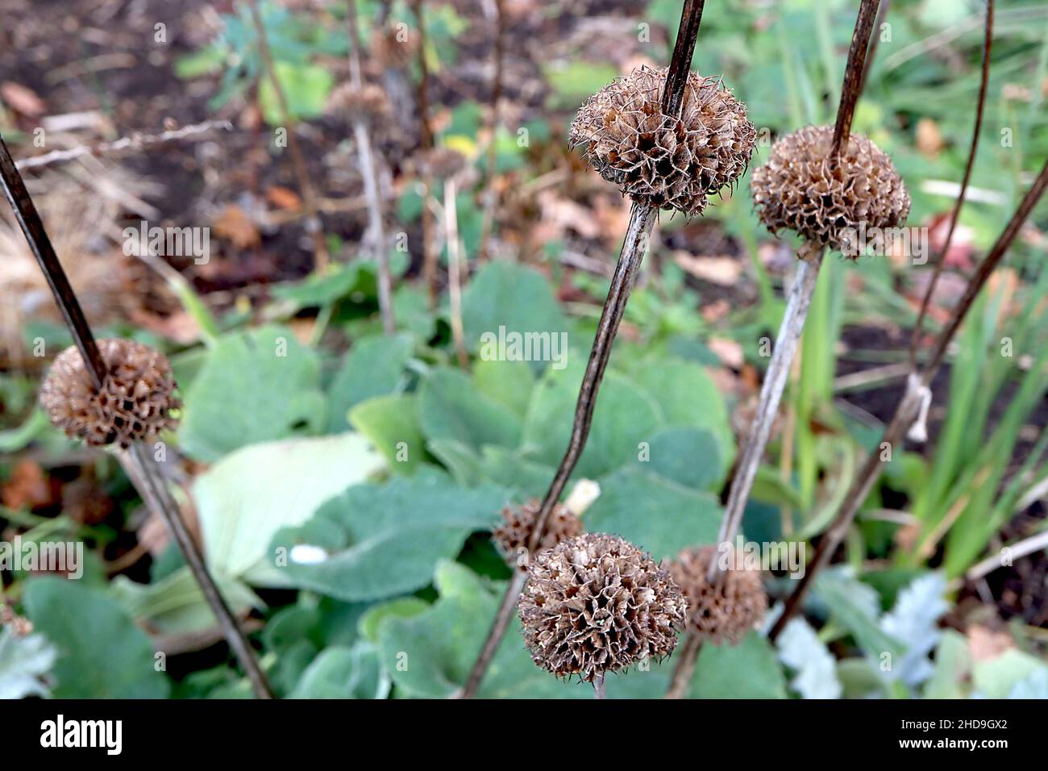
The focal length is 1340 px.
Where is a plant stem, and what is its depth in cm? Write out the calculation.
Location: (580, 421)
Endpoints: (467, 698), (650, 206)
Span in pixels = √((650 - 467)² + (698 - 206)²) = 525 px
Actual span ≈ 13.5 cm
Distance from the camera = focal length · actual span / span in pixels = 1340 · 13.5 / 525 = 34.5 cm
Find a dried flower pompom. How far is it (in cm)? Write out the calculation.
Location: (667, 139)
Endpoints: (572, 124), (753, 153)
Span in pixels = √((753 - 572)² + (153 - 124)²) = 183 px
Actual span ≈ 4.4 cm
Distance from the camera = focal length · actual span / span in pixels = 1340 · 4.4 / 183 = 32.2 cm
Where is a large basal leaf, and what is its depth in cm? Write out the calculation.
Location: (386, 535)
Endpoints: (283, 568), (505, 495)
Span in pixels = √((505 - 283)² + (568 - 495)²) = 234 px
Actual span ≈ 9.6 cm
Distance from the camera = focal length · actual span / span in pixels = 1340 · 9.6 / 234 = 55.0 cm
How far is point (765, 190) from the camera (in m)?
0.36
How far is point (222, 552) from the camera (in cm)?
59.5
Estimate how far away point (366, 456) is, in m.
0.60
